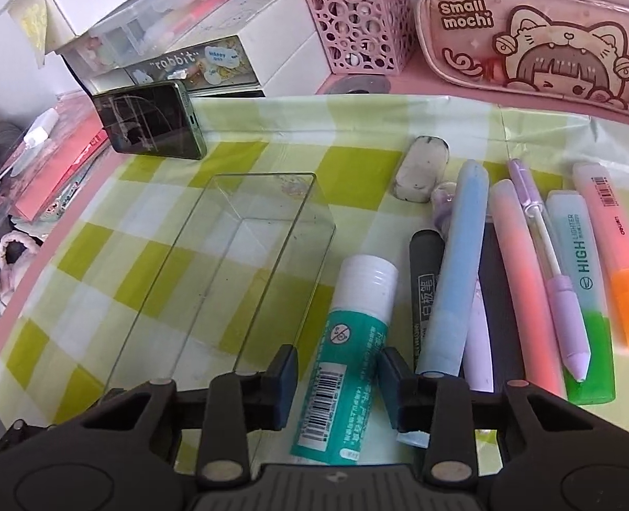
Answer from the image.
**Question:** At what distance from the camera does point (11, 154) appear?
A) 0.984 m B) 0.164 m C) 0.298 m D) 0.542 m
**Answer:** D) 0.542 m

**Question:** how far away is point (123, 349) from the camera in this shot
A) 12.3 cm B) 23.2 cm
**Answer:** B) 23.2 cm

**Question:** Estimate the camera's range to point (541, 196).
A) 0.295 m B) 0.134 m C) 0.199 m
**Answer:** C) 0.199 m

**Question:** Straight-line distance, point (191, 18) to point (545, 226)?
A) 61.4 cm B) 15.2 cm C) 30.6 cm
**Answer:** C) 30.6 cm

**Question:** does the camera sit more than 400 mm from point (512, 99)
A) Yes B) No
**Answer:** B) No

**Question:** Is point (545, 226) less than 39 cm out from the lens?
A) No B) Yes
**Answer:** B) Yes

